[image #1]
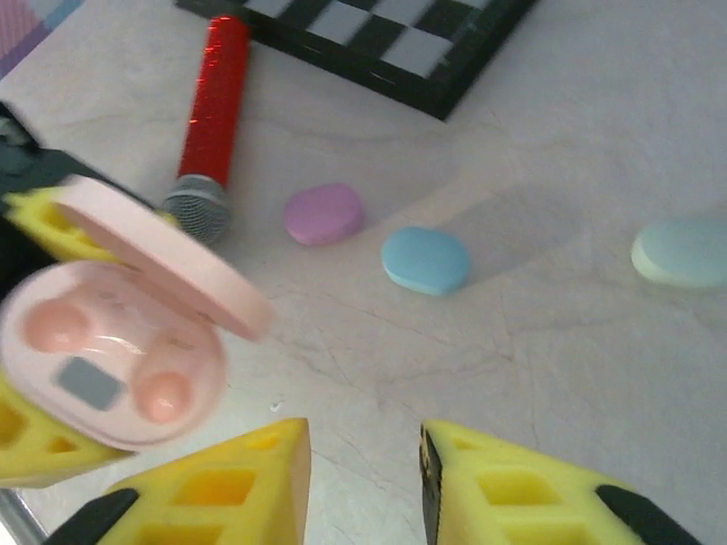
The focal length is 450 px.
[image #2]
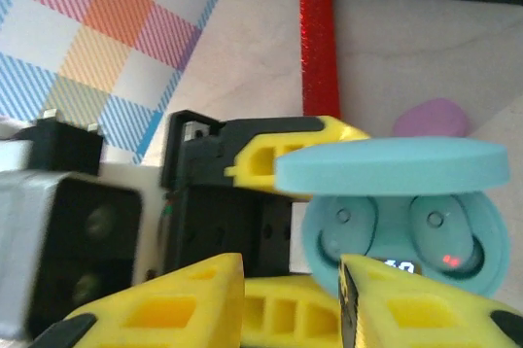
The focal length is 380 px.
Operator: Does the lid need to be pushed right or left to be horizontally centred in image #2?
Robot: left
